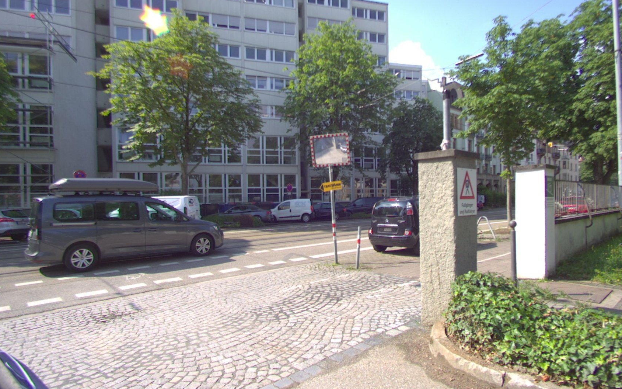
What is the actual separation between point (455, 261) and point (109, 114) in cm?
3577

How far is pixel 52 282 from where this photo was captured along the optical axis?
7182mm

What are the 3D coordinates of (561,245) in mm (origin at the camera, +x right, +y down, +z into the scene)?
(3925, 776, 5648)

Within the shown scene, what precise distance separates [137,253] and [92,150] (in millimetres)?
25492

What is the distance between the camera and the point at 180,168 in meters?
32.4

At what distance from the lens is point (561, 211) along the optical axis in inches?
221

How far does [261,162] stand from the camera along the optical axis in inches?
1411

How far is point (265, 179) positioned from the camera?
118 feet

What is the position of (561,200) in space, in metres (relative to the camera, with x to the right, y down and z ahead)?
(3.92, 0.09, 5.65)

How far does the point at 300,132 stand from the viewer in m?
32.7

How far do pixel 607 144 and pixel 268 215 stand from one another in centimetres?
2277

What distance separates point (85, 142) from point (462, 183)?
1983 inches

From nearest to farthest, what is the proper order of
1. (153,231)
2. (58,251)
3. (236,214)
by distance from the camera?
(58,251)
(153,231)
(236,214)

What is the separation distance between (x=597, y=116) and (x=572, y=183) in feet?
94.9

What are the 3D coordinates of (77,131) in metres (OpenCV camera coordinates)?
(-16.59, -4.35, 26.64)

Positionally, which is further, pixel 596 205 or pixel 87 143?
pixel 87 143

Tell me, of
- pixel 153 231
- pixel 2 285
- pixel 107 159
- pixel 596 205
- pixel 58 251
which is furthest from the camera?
pixel 107 159

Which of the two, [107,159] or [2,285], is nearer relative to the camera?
[2,285]

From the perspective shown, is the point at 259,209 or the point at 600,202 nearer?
the point at 600,202

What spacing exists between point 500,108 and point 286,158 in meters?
22.6

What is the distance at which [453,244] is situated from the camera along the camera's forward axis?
9.74 m

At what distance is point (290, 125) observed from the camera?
3668 centimetres

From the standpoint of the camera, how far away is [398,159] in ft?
123
